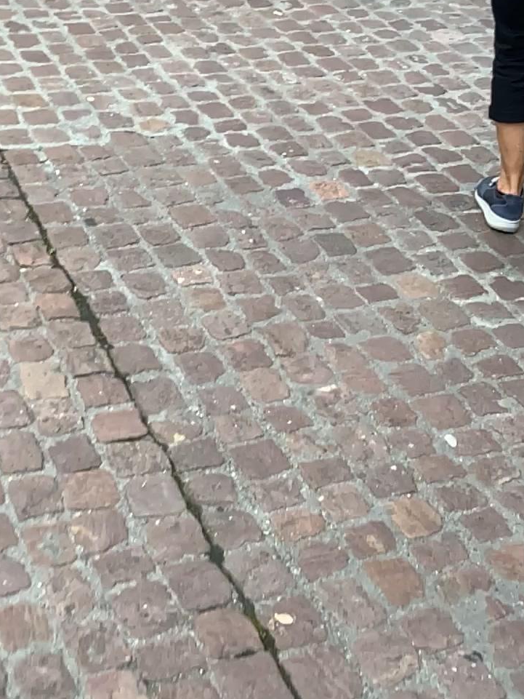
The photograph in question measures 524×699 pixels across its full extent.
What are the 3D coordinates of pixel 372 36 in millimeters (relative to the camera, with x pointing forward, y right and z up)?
(3917, 375, 1060)

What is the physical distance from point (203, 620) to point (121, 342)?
2.42 feet

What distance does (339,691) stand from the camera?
5.87 ft

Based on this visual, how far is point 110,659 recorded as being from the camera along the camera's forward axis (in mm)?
1770

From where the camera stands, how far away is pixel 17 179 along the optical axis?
2.90m

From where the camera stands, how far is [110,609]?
72.6 inches

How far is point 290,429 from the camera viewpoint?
7.43 ft

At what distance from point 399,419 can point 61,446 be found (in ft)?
2.20

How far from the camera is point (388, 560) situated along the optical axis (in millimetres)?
2021

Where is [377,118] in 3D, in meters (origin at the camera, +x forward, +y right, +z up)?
(3.42, 0.34, 0.68)

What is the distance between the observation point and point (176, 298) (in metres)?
2.57

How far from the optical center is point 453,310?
2665mm

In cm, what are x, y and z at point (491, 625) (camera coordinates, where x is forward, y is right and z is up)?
(193, 37, -44)

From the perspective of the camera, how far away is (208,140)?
3.20 meters
